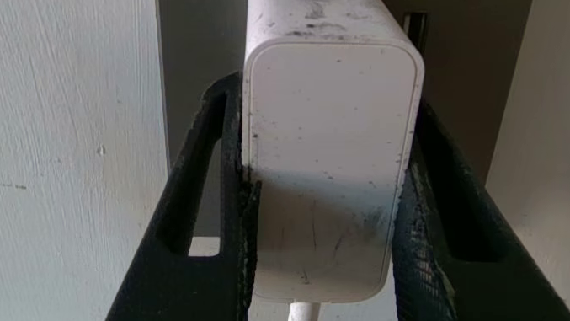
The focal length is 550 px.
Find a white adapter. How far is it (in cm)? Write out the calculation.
Pixel: (333, 70)
Endpoints: (242, 134), (411, 138)
Span in the image = √((411 - 242)² + (138 - 134)²) = 169 px
Physical span ≈ 3.0 cm
Distance from the camera = focal length × physical span / span in the image = 550 × 3.0 / 169 = 9.8 cm
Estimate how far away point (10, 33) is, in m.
0.14
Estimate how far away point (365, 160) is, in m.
0.10
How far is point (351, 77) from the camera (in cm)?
9.2
